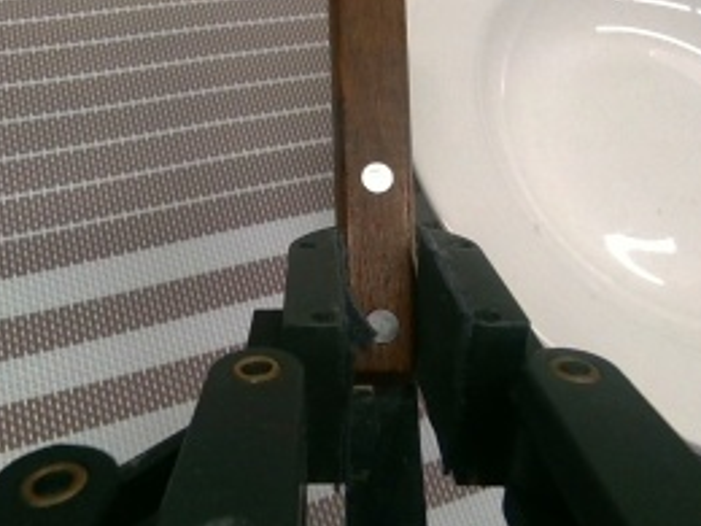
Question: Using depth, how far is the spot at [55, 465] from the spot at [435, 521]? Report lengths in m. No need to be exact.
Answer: Looks like 0.12 meters.

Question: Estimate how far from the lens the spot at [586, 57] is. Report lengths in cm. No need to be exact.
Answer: Somewhere near 22 centimeters.

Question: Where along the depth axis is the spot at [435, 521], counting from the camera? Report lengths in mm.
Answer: I'd estimate 153 millimeters.

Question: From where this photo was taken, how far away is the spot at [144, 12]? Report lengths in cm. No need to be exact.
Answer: 20 centimeters from the camera.

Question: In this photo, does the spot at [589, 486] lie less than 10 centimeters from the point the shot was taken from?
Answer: Yes.

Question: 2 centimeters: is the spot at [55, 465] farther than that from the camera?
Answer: Yes.

